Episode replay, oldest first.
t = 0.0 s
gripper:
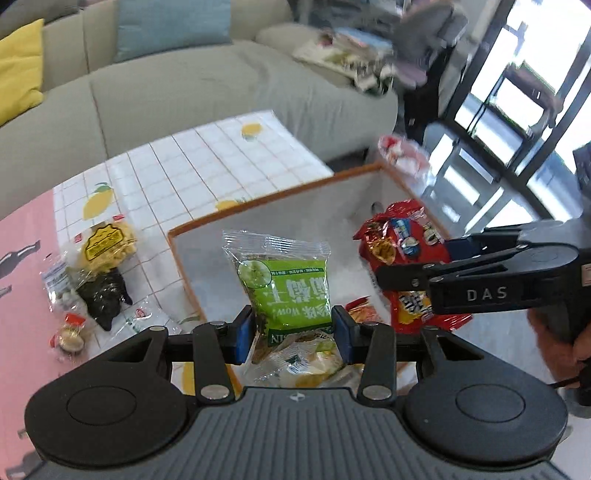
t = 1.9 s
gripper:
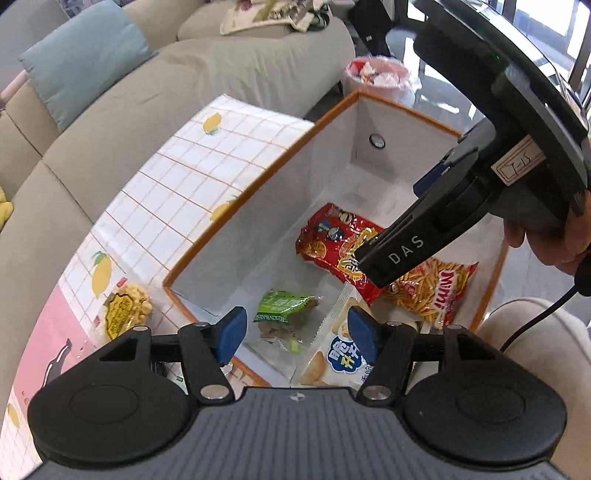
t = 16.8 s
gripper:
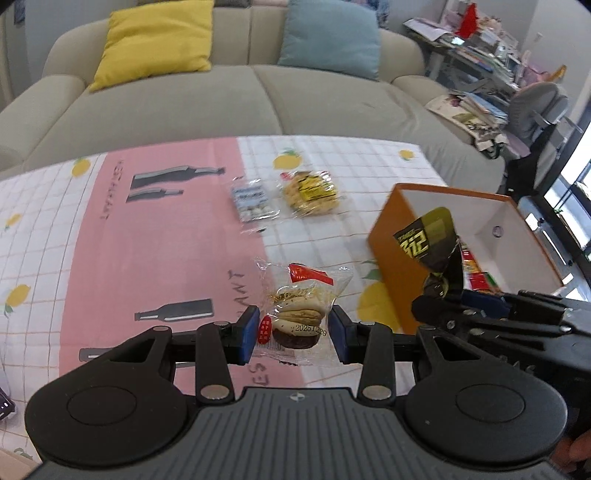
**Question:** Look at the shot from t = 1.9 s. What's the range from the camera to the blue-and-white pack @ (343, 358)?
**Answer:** 8.5 inches

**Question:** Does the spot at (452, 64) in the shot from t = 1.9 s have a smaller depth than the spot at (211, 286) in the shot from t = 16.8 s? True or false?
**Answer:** True

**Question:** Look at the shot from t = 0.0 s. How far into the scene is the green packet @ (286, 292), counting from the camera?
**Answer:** 5.4 inches

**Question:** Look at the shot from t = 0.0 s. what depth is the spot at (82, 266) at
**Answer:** 10.4 inches

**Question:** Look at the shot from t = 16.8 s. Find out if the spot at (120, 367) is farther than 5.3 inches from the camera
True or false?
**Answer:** False

